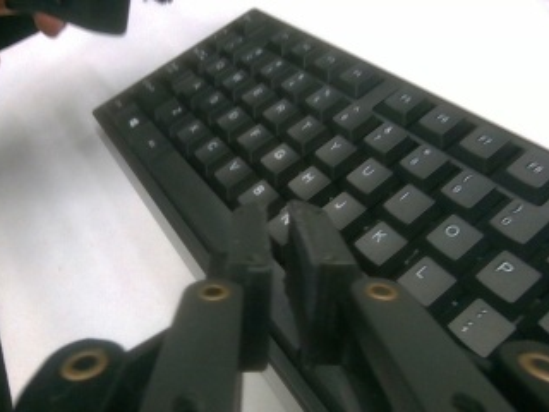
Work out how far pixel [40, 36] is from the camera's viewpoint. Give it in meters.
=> Its depth is about 0.32 meters.
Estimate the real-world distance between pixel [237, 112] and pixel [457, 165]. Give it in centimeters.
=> 10 centimeters or so.
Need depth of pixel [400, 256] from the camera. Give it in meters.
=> 0.13 meters from the camera.
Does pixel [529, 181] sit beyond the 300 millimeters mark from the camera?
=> no
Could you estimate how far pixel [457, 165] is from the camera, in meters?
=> About 0.15 meters from the camera.
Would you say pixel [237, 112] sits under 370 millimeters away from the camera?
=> yes
